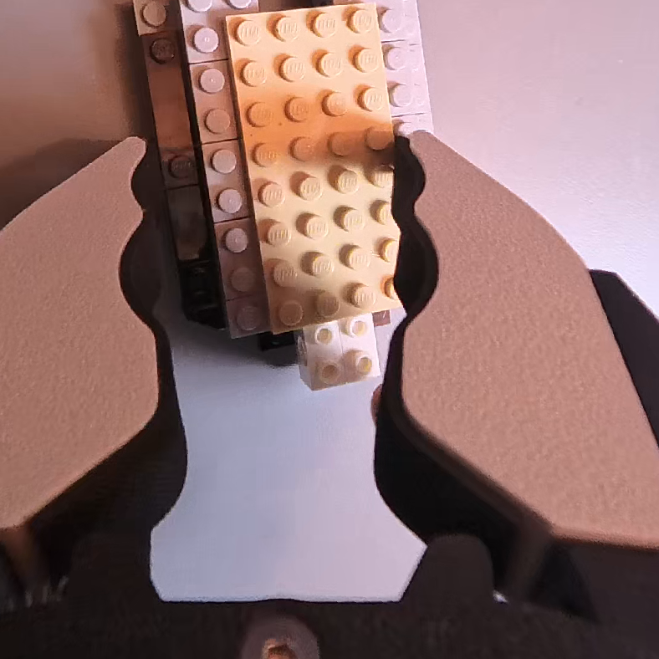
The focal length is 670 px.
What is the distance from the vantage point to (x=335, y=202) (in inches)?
5.39

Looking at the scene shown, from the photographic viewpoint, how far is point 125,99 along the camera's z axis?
0.14m

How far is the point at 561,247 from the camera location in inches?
3.90

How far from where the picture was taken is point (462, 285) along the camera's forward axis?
9.2 cm

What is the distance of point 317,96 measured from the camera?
0.13 meters

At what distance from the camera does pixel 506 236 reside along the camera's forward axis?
100mm

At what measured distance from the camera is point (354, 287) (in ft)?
0.46

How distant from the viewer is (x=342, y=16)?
128 millimetres
